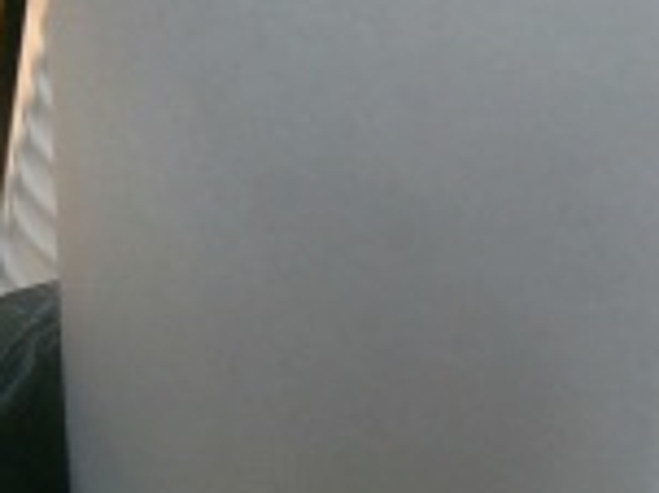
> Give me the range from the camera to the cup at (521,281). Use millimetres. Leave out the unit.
53
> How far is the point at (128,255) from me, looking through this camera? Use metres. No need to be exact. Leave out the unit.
0.06
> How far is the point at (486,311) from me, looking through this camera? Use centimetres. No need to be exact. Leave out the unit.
5
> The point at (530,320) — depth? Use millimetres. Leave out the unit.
53
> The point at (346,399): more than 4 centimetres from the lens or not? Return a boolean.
true
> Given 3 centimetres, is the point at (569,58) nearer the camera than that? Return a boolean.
false
